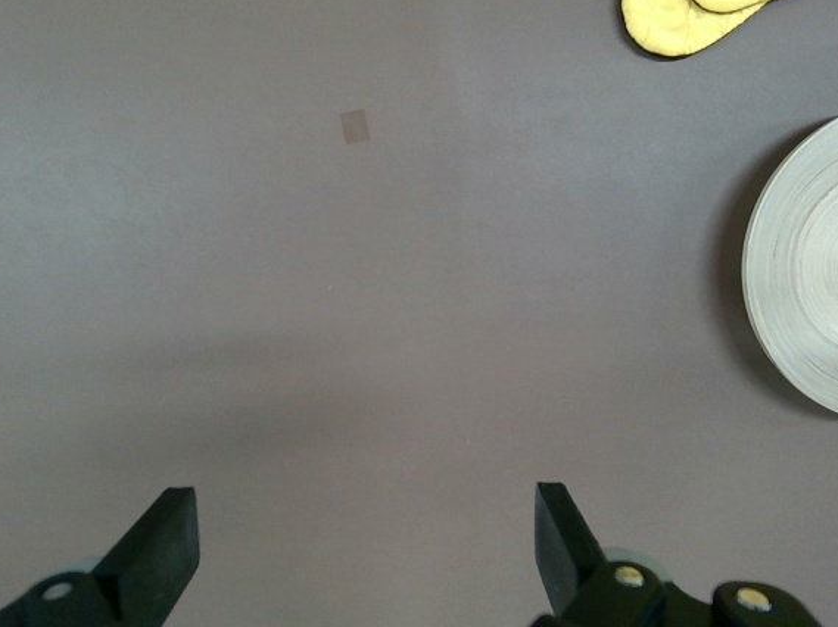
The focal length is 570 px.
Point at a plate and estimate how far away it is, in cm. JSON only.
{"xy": [807, 243], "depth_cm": 53.0}
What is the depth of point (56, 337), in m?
0.576
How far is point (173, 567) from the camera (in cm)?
13.6
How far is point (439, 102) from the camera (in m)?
0.545
